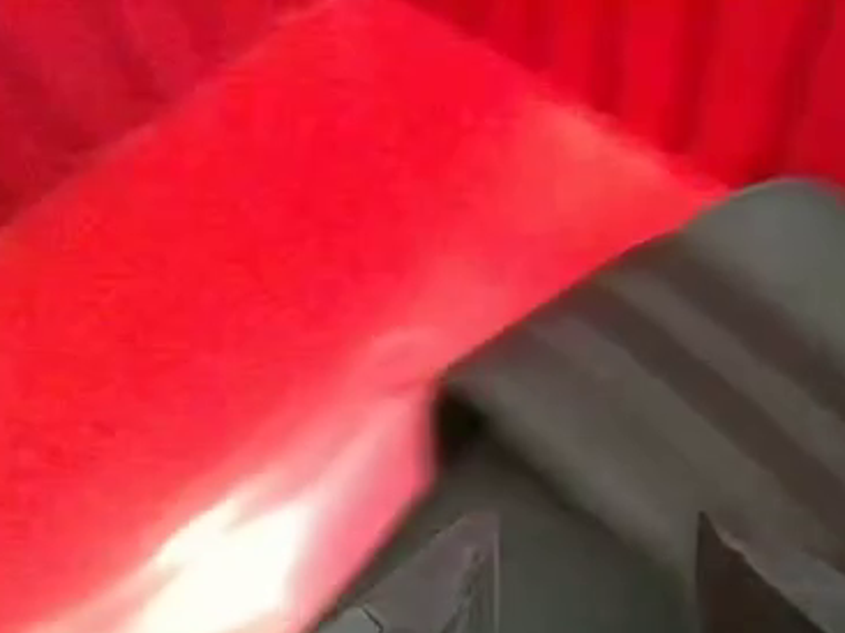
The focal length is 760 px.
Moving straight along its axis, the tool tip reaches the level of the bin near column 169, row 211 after 6.4 inches.
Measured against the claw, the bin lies left.
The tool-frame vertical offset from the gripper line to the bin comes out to 1.2 inches up.
